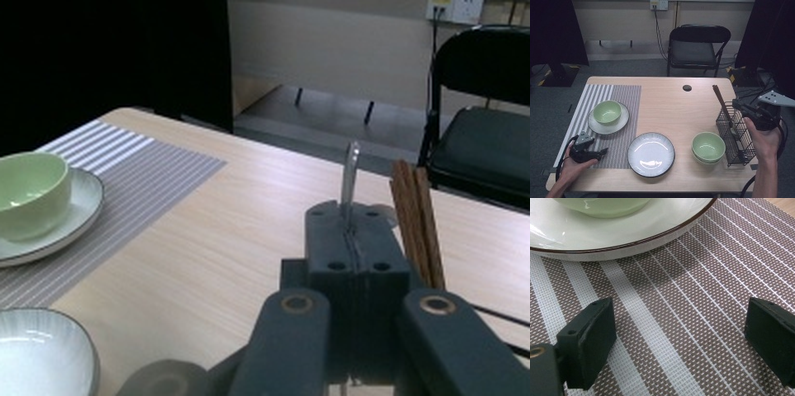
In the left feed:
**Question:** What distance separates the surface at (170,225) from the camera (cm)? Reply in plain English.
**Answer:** Somewhere near 52.8 centimetres.

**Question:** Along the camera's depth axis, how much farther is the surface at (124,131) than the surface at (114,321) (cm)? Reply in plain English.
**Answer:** 32.0 centimetres farther.

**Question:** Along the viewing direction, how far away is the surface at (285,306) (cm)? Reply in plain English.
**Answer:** Around 7.0 centimetres.

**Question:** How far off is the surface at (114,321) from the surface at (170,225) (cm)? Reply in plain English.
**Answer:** About 14.3 centimetres.

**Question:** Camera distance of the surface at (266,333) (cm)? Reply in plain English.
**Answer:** About 6.3 centimetres.

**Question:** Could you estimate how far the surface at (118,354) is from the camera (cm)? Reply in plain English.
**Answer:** The surface at (118,354) sits about 38.9 centimetres away.

